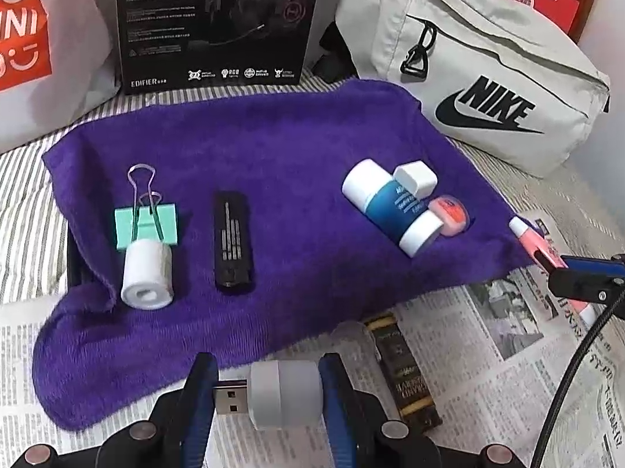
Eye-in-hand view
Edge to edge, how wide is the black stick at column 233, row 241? 0.9 in.
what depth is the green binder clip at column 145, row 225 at 8.7 in.
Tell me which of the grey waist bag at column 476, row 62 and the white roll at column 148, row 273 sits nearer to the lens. The white roll.
